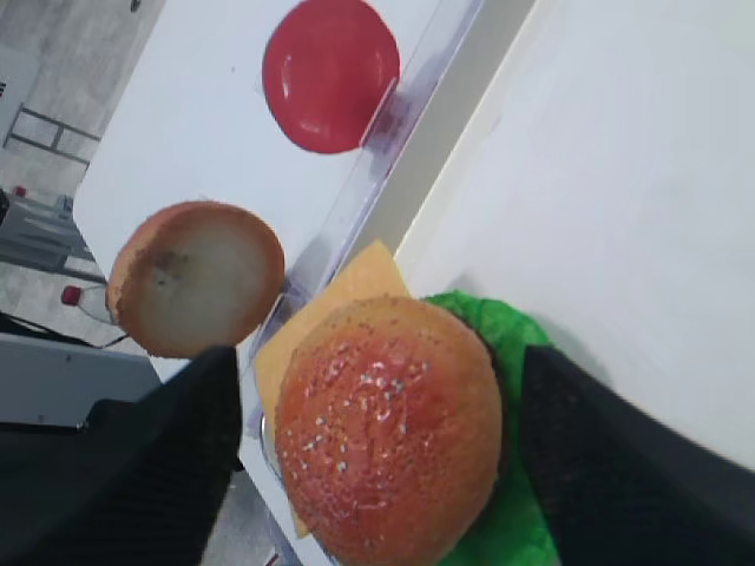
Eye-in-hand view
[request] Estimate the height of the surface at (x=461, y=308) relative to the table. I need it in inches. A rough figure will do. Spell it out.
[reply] One inch
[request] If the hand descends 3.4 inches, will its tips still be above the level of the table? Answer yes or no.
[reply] Yes
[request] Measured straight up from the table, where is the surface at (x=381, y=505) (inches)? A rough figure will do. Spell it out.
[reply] Three inches
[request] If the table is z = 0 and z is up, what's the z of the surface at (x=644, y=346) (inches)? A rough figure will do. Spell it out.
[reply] Zero inches
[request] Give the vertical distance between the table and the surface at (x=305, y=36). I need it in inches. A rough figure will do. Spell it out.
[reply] Three inches
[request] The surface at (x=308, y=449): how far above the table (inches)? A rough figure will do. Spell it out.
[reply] Three inches
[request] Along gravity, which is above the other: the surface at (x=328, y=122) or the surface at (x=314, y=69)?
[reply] The surface at (x=314, y=69)
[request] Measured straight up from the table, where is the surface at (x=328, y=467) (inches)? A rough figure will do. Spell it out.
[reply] Three inches
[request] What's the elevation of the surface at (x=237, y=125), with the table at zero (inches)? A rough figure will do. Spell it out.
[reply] Zero inches
